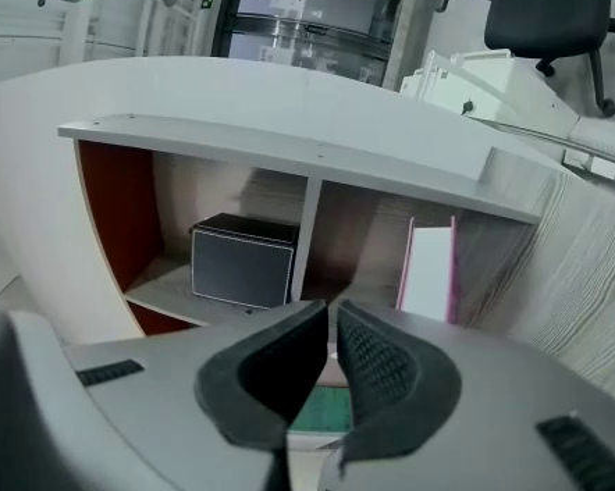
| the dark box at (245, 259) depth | 9.2 in. |
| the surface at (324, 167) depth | 6.3 in. |
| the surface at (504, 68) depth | 11.4 in. |
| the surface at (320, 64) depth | 81.6 in. |
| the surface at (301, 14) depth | 66.1 in. |
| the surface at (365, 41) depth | 71.8 in. |
